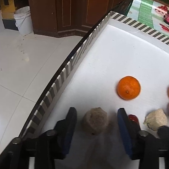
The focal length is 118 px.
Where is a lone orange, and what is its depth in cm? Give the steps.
Location: (128, 88)
Edges: (120, 79), (137, 96)
Apparent size = √((137 − 120)² + (96 − 79)²) = 24 px
True size ≈ 3.0 cm
Distance from the camera = focal length × true size ÷ apparent size = 118 × 3.0 ÷ 24 = 14.8 cm
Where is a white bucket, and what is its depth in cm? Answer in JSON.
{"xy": [23, 19], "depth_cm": 121.9}
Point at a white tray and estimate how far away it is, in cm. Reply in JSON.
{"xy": [128, 54], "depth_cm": 20.9}
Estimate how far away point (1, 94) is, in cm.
86.6
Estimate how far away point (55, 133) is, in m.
0.08
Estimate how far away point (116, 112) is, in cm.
14.2
